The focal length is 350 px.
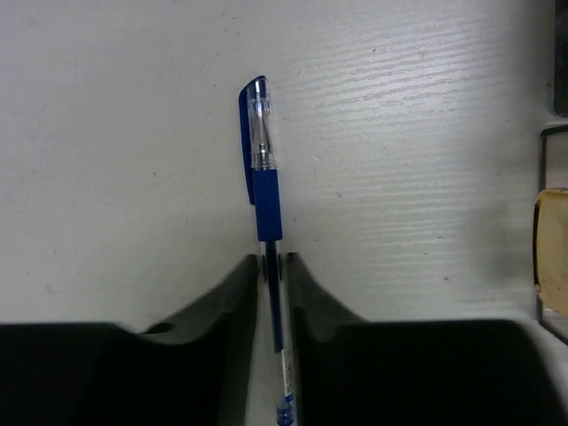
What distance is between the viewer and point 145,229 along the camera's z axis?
158 millimetres

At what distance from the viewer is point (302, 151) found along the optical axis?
14.4 centimetres

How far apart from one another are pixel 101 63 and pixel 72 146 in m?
0.039

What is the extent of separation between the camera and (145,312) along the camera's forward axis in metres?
0.163

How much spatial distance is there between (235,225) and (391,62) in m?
0.091

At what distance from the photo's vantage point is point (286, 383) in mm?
158

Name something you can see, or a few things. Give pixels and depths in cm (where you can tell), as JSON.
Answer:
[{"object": "blue pen", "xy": [265, 177], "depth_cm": 14.6}, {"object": "clear barrel", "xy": [273, 302]}]

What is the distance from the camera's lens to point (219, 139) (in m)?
0.148

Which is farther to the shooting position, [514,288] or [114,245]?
[114,245]

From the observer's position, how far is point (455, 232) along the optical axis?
0.461 feet

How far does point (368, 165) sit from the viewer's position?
14.2 centimetres

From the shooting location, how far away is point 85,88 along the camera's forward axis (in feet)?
0.502

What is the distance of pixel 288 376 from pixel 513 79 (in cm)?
15.2

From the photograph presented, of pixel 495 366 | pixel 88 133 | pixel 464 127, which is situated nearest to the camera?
pixel 495 366

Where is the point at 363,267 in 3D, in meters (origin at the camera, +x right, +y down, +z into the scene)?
(0.033, 0.022, 0.147)

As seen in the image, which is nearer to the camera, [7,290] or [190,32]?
[190,32]

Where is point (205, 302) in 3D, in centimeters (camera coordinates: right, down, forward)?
(-2.1, 2.3, 9.2)

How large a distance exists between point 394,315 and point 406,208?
4.6 cm
